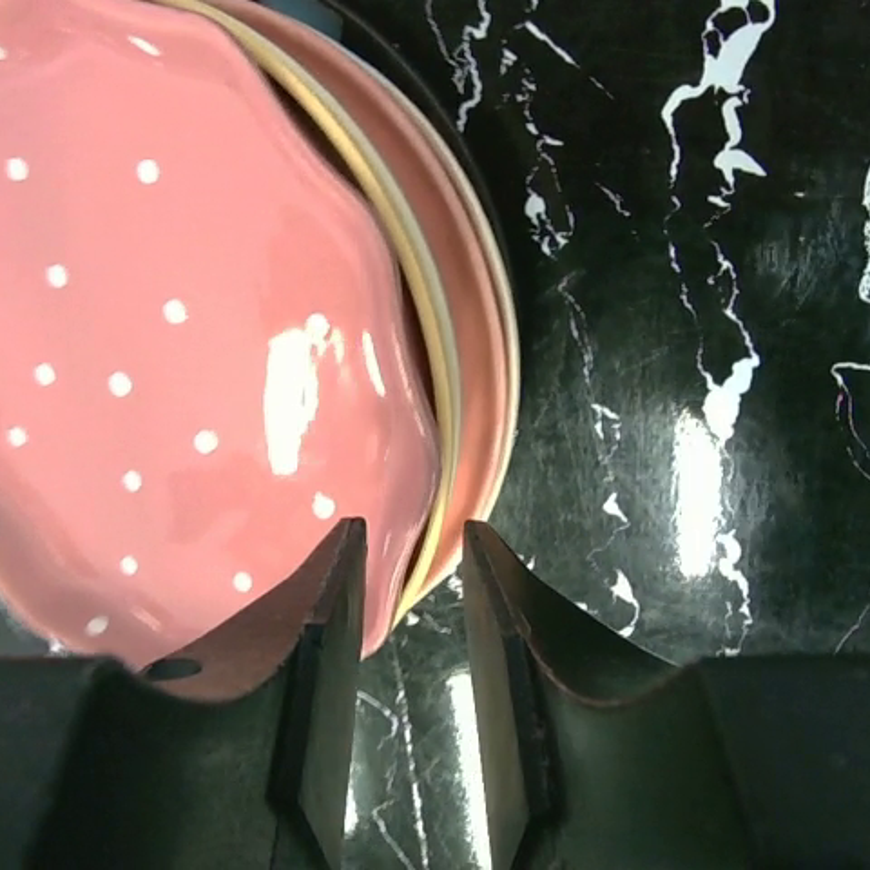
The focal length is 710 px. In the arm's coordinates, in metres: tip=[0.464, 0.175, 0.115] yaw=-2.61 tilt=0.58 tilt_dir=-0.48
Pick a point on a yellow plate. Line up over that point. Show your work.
Yellow plate: at (347, 136)
Going straight down, the gripper lands at: (437, 500)
Gap right in the image ≈ -0.023 m
Gap up in the image ≈ 0.077 m
Image right, in the arm's axes = (cos(yaw), sin(yaw)) = (cos(-2.61), sin(-2.61)) = (-0.862, -0.507)
Image up, in the arm's axes = (-sin(yaw), cos(yaw)) = (0.507, -0.862)
Move = gap right * image right + gap up * image up = -0.023 * (-0.862, -0.507) + 0.077 * (0.507, -0.862) = (0.059, -0.055) m
Target = tip + move = (0.464, 0.175) + (0.059, -0.055) = (0.523, 0.120) m
Distance to move = sqrt(0.059^2 + (-0.055)^2) = 0.081 m
Already lined up (within 0.02 m)? 0.081 >= 0.02, so no
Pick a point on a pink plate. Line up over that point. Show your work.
Pink plate: at (133, 336)
Going straight down, the gripper lands at: (437, 500)
Gap right in the image ≈ -0.091 m
Gap up in the image ≈ 0.029 m
Image right, in the arm's axes = (cos(yaw), sin(yaw)) = (cos(-2.61), sin(-2.61)) = (-0.862, -0.507)
Image up, in the arm's axes = (-sin(yaw), cos(yaw)) = (0.507, -0.862)
Move = gap right * image right + gap up * image up = -0.091 * (-0.862, -0.507) + 0.029 * (0.507, -0.862) = (0.093, 0.021) m
Target = tip + move = (0.464, 0.175) + (0.093, 0.021) = (0.557, 0.196) m
Distance to move = sqrt(0.093^2 + 0.021^2) = 0.095 m
Already lined up (within 0.02 m)? 0.095 >= 0.02, so no
